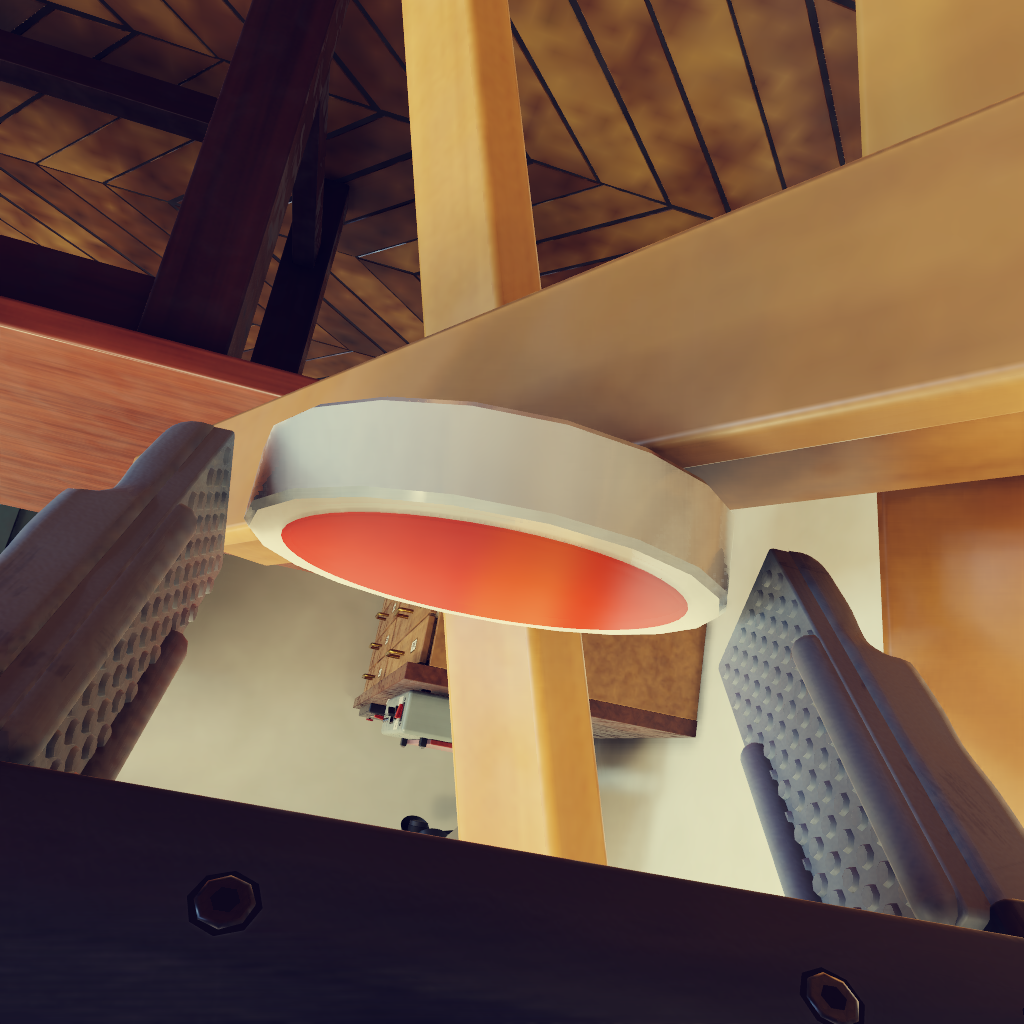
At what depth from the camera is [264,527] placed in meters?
0.150

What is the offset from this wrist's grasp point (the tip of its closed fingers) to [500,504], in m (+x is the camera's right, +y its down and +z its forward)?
(0.002, -0.009, -0.036)

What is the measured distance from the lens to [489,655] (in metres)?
0.246

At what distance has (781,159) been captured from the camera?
139.3 centimetres

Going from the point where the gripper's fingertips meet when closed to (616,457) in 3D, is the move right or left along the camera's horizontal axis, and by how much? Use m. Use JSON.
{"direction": "right", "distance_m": 0.019}

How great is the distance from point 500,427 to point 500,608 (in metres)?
0.069

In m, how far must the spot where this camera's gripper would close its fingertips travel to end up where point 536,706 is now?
0.089

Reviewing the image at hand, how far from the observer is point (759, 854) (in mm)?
1476

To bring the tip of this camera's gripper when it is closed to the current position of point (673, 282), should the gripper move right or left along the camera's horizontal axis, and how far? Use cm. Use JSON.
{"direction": "right", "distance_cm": 2.9}

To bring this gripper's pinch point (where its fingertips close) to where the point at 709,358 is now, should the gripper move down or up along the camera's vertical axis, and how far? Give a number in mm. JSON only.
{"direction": "up", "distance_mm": 31}

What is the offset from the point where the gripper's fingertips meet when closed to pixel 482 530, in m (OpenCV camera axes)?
(-0.001, -0.005, -0.027)

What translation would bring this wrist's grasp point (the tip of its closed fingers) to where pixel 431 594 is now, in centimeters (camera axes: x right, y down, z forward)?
(-1.4, 0.9, 2.7)

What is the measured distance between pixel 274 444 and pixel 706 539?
0.072m

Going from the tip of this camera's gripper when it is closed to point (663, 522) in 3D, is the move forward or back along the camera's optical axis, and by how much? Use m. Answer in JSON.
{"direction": "back", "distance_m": 0.027}

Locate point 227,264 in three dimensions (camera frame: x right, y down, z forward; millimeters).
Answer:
(-283, -246, 841)

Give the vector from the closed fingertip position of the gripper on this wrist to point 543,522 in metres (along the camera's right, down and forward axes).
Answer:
(0.008, -0.007, -0.035)

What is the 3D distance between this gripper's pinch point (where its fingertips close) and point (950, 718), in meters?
0.090

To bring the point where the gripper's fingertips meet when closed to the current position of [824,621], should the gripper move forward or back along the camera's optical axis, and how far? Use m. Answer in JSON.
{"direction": "back", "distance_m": 0.022}

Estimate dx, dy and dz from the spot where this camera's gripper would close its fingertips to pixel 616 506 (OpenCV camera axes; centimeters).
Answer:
(1.8, -0.9, -3.1)

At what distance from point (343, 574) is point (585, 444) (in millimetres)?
75
